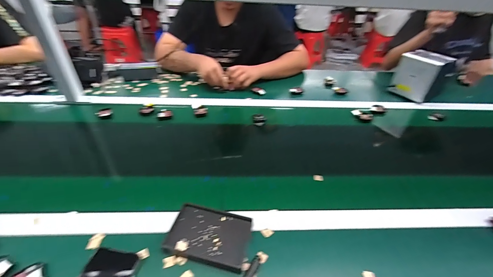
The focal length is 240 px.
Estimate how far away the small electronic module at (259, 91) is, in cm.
85.6
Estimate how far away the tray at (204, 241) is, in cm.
41.7
